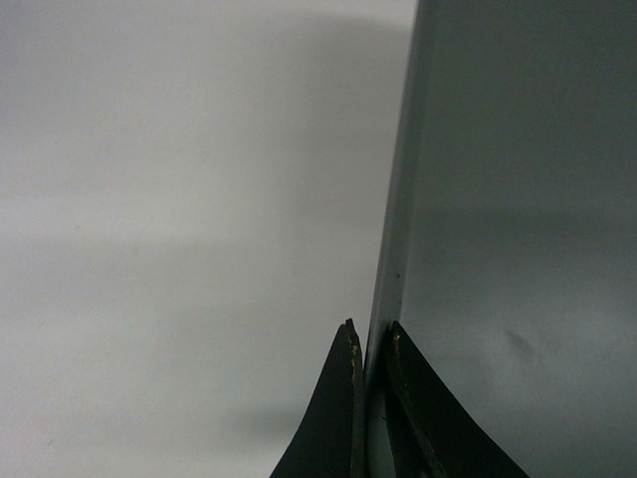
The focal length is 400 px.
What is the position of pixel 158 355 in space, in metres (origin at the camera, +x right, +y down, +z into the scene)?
(-0.084, 0.054, 0.200)

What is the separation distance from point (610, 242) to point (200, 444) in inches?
7.32

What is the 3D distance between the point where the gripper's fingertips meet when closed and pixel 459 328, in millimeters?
26

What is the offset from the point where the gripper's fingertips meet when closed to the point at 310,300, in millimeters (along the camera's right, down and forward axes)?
(-18, 5, 110)

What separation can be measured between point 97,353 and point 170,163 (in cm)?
10.7

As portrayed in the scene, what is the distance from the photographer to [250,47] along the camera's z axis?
0.823 feet

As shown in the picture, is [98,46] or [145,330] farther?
[98,46]

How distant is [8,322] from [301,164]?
169mm

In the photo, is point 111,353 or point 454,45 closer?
point 454,45

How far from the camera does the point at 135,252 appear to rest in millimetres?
213

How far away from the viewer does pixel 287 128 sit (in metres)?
0.236

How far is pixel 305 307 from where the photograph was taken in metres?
0.209

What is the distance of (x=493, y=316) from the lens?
0.345 feet

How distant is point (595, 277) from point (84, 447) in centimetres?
21.9

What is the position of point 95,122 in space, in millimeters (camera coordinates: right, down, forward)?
(-135, -72, 232)

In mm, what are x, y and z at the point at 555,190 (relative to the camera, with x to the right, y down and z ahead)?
(64, -16, 113)

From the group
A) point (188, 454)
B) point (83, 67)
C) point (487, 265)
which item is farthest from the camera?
point (83, 67)

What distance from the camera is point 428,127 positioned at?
0.120 meters

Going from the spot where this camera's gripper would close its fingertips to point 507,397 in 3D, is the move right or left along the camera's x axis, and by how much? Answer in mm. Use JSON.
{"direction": "right", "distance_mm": 37}

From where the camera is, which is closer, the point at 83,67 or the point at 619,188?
the point at 619,188

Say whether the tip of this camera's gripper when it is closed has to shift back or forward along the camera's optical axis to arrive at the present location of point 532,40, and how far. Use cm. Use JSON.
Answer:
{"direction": "forward", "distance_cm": 2.3}

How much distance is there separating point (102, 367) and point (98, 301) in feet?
0.110

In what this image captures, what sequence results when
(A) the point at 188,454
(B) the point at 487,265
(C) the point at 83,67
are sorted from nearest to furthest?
(B) the point at 487,265 < (A) the point at 188,454 < (C) the point at 83,67

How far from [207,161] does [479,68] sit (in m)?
0.157

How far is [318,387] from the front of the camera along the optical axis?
0.075 m

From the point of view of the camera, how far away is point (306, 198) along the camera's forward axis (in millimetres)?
224

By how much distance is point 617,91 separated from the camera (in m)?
0.122
